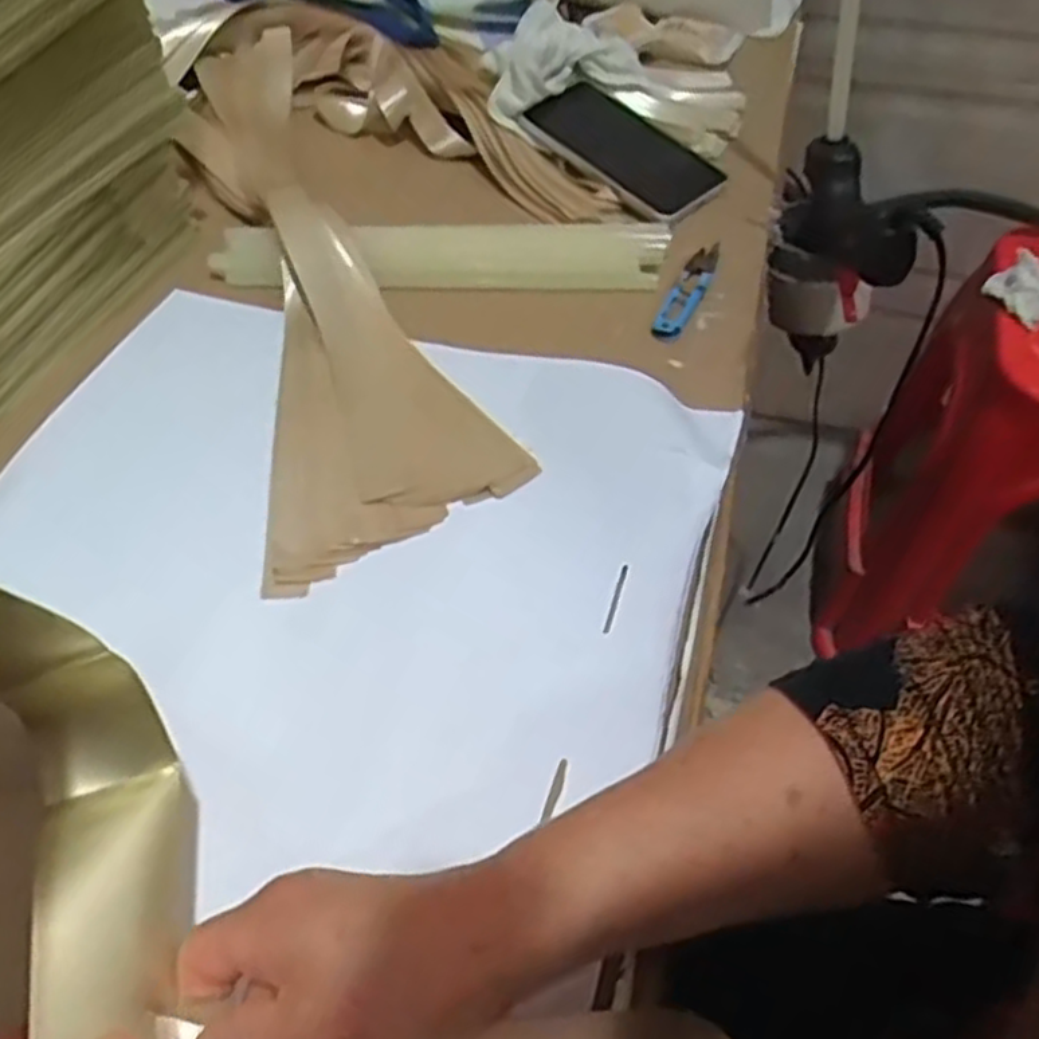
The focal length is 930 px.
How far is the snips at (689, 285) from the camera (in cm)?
63.8
